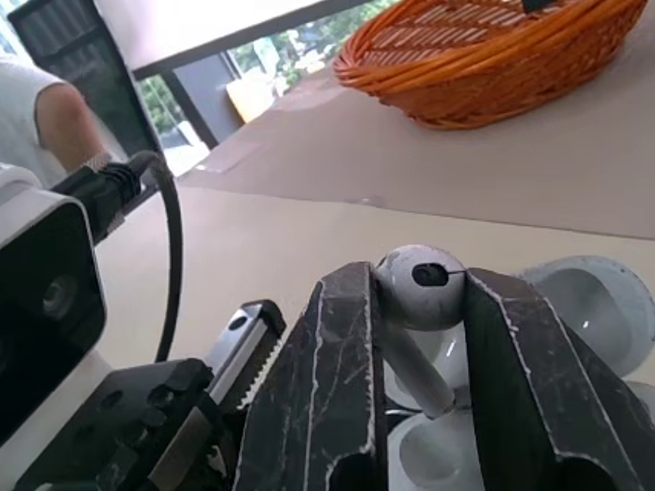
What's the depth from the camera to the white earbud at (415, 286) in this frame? 9.4 centimeters
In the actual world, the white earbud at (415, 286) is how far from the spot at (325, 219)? 35.9 centimeters
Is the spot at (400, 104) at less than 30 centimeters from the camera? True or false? False
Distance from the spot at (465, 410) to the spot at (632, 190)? 25.5 centimeters
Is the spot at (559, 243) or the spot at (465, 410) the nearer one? The spot at (465, 410)
